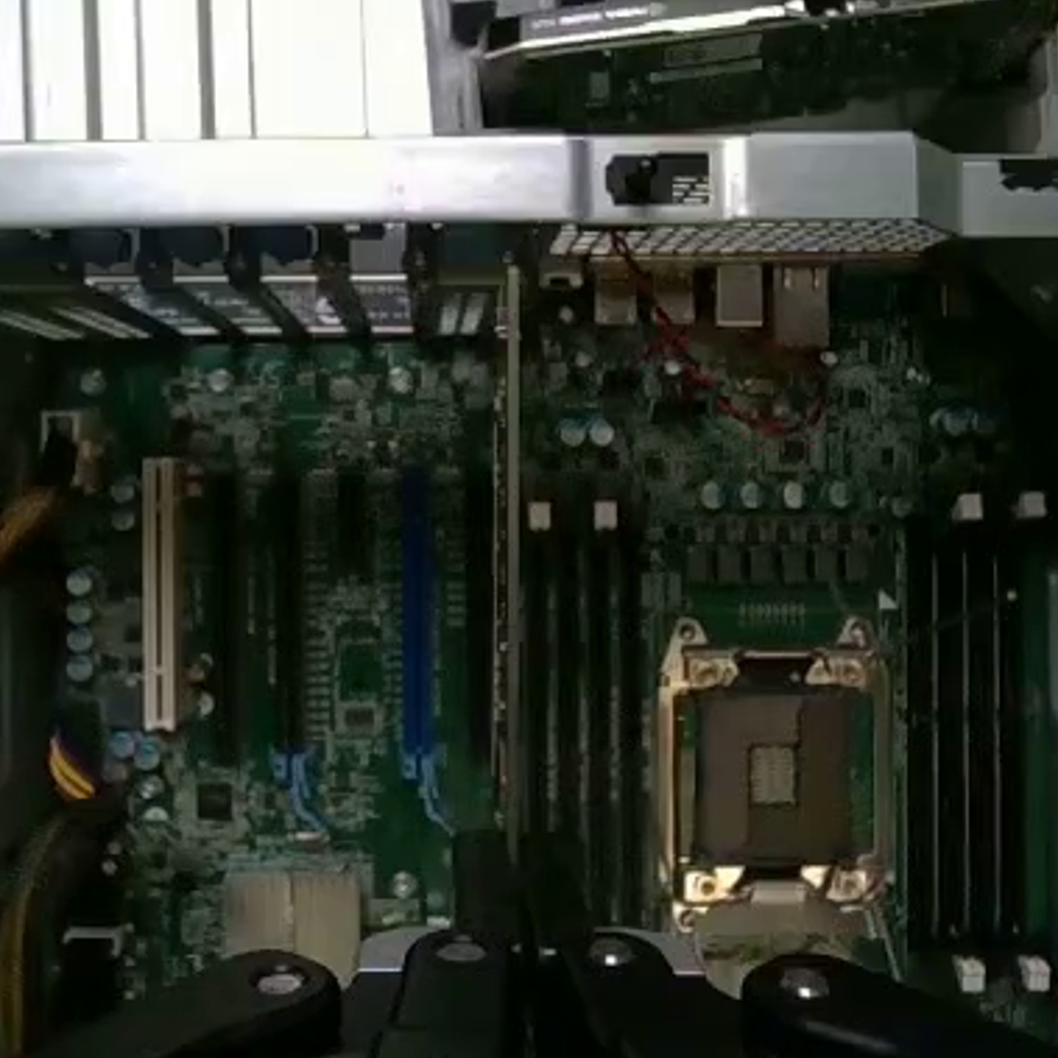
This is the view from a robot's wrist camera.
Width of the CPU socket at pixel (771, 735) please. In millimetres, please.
78 millimetres.
